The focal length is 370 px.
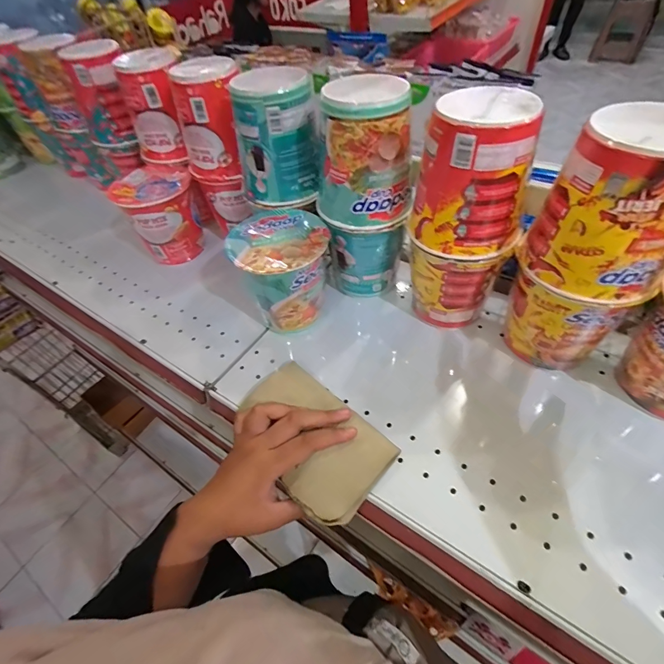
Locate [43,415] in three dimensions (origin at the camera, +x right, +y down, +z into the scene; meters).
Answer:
(-1.270, 0.368, 1.615)

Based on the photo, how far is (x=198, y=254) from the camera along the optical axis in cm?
54.1

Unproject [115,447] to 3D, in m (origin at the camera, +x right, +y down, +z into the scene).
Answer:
(-0.847, 0.453, 1.437)

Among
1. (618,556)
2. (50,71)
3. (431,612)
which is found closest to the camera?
(618,556)

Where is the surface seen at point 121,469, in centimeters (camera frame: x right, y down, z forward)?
(-81.3, 53.2, 141.5)

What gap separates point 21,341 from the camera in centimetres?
105.7

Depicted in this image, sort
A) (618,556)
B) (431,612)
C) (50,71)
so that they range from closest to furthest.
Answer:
(618,556) → (50,71) → (431,612)

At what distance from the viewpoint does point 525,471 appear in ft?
1.038

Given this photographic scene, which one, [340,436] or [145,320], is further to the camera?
[145,320]

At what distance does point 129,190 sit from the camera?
0.484m

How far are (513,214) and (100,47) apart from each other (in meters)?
0.618

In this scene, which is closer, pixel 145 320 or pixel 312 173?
pixel 312 173

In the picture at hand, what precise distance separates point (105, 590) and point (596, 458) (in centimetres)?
46.5

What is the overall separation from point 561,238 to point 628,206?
46mm

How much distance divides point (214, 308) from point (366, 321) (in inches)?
7.72

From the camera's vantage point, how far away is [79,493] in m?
1.376

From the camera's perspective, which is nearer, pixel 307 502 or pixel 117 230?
pixel 307 502

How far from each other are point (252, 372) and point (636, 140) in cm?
38.1

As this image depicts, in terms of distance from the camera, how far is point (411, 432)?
0.350 metres

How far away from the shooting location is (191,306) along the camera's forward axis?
485 mm

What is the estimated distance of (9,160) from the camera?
0.705m

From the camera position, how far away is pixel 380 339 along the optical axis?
424 millimetres

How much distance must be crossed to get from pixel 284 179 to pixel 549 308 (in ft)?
0.962
